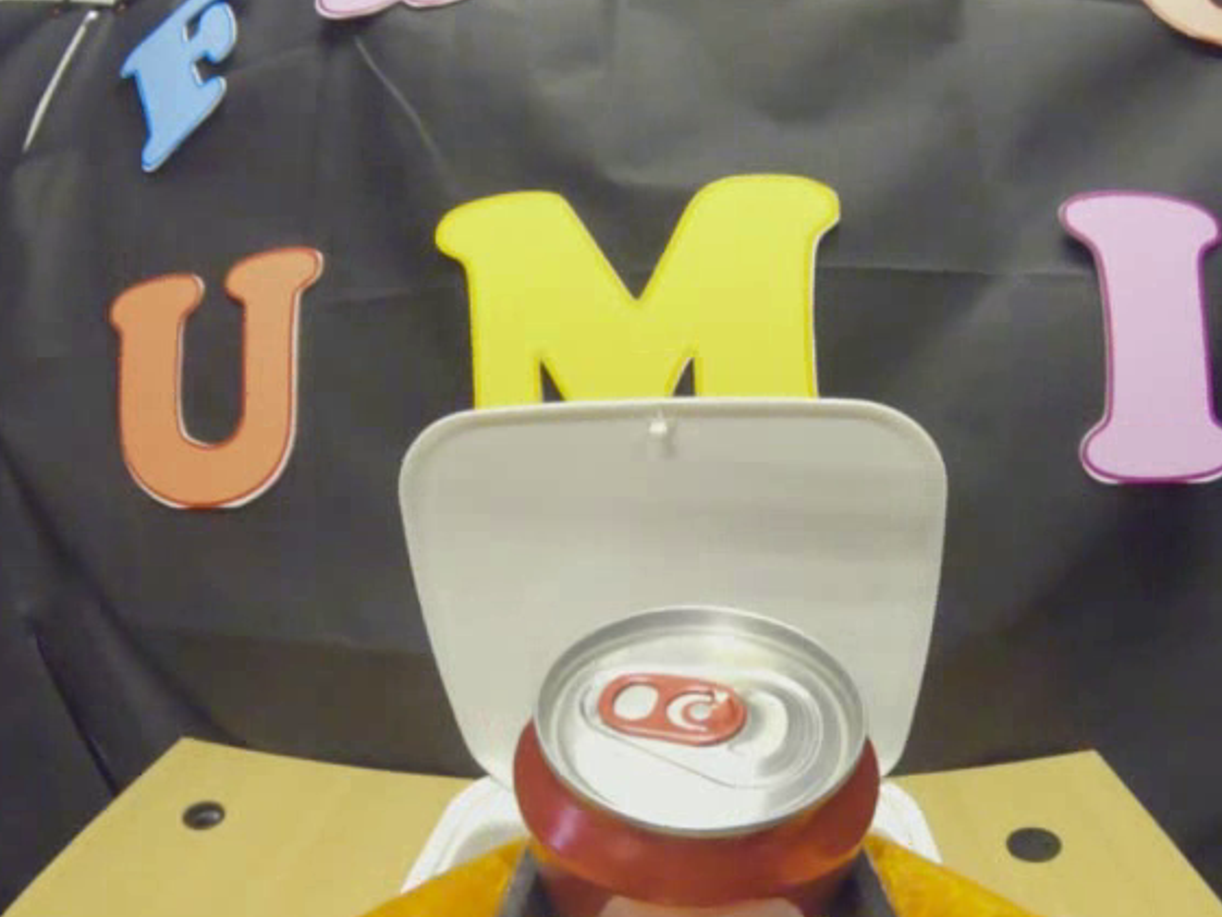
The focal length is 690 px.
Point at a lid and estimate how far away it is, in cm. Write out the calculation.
Location: (597, 510)
Edge pixels: (419, 592), (937, 581)
Apparent size = √((937 - 419)² + (592 - 581)²) = 518 px
True size ≈ 19.0 cm
Distance = focal length × true size / apparent size = 690 × 19.0 / 518 = 25.3 cm
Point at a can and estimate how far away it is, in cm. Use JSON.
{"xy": [693, 750], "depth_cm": 10.1}
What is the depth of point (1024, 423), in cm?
54.9
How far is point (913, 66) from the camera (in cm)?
47.5
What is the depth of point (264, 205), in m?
0.532
